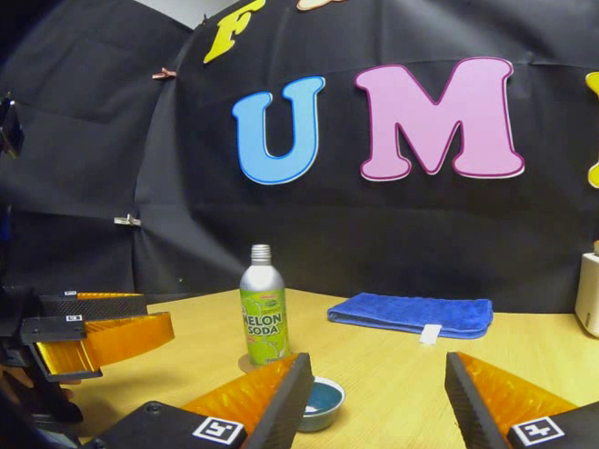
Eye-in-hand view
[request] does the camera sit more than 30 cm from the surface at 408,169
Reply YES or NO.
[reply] YES
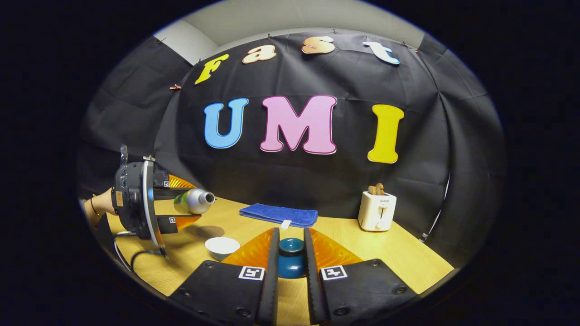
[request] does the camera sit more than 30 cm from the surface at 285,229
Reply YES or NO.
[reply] YES
